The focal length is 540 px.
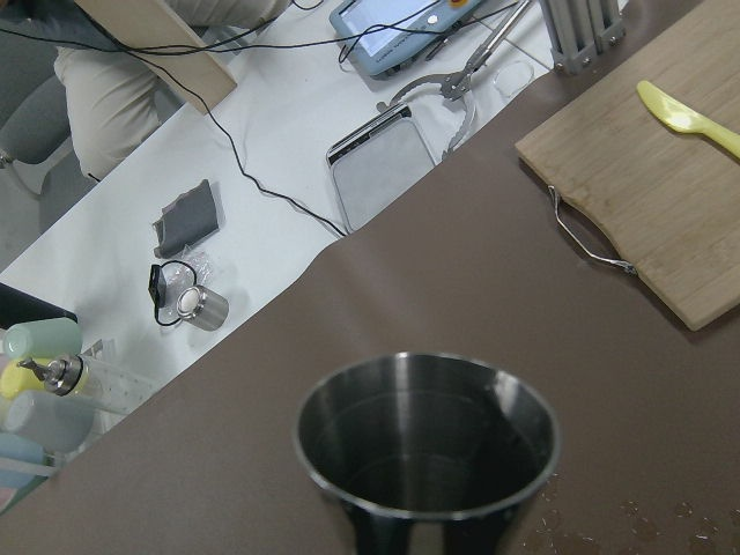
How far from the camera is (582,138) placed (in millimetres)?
498

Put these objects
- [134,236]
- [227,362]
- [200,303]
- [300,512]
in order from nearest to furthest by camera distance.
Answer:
[300,512], [227,362], [200,303], [134,236]

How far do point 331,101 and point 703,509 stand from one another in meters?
0.760

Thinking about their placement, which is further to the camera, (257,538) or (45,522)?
(45,522)

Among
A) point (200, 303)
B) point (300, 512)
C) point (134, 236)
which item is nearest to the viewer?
point (300, 512)

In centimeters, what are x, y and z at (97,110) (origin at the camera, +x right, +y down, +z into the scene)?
(-59.7, -37.3, 117.5)

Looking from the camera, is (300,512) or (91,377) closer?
(300,512)

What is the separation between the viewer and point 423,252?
0.550m

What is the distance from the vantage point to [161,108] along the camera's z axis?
1.268 meters

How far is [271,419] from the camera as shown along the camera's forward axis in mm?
555

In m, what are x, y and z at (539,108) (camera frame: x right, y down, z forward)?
(0.173, -0.177, 0.551)

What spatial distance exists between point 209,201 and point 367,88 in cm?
32.4

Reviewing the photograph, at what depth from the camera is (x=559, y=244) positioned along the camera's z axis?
1.586 ft

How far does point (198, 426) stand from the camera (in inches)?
23.53

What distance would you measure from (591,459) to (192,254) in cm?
70.1

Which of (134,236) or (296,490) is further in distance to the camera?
(134,236)

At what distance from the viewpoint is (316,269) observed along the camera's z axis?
60.4cm

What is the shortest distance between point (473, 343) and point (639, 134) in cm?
23.5

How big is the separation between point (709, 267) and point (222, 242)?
688mm

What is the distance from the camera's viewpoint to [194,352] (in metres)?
0.798

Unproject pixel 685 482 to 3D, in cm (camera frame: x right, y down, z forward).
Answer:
(21.5, 13.9, 36.7)

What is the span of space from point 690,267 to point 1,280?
131.8 cm

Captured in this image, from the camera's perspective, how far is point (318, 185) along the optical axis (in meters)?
0.823
